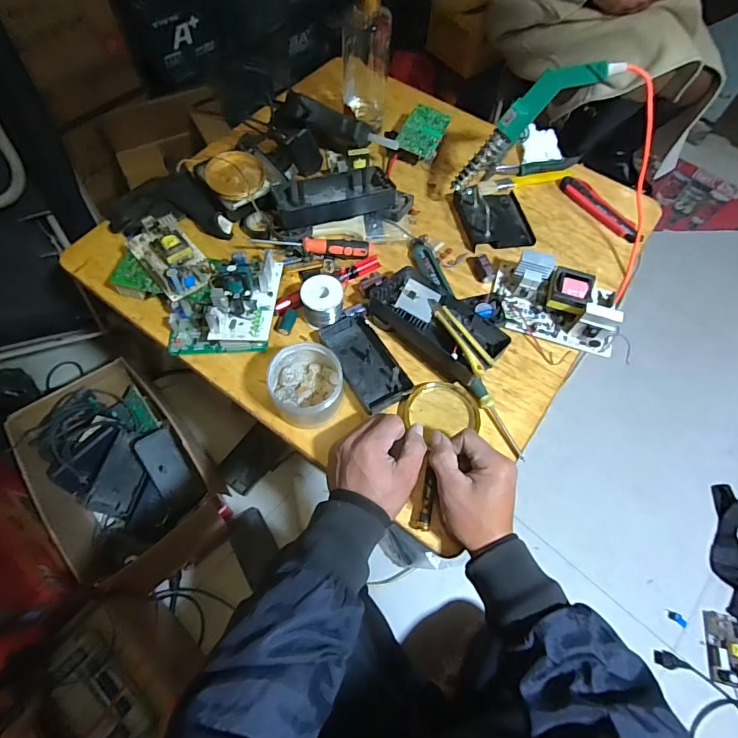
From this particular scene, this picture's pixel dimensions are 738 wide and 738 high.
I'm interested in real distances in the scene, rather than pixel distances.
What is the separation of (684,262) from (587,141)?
1.858ft

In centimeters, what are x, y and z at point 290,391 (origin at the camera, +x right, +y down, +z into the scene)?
(-9.1, 2.5, 52.2)

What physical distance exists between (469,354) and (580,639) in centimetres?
28.0

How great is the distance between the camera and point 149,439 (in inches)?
35.58

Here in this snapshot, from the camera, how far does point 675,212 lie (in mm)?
1430

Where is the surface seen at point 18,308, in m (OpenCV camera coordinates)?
(-0.767, -0.133, 0.977)

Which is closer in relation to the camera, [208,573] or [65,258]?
[65,258]

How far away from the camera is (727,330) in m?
1.302

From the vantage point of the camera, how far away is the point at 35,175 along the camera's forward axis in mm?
700

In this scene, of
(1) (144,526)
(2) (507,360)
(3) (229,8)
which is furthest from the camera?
(3) (229,8)

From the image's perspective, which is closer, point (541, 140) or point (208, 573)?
point (541, 140)

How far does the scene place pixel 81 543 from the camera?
82.2 cm

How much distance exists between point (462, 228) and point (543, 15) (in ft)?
2.178

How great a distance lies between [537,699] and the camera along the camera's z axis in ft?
1.197

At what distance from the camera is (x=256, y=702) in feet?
1.024

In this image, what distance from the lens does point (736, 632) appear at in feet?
2.973

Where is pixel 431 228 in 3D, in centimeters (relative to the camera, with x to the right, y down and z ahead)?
(9.4, -21.2, 67.5)

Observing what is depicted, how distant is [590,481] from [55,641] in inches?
43.16

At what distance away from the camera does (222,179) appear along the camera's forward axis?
2.122ft

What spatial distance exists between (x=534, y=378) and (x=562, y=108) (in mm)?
852

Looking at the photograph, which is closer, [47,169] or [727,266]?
[47,169]

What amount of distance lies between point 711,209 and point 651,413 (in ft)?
2.403

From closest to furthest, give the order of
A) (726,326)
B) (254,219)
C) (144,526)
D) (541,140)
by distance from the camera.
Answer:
1. (254,219)
2. (541,140)
3. (144,526)
4. (726,326)
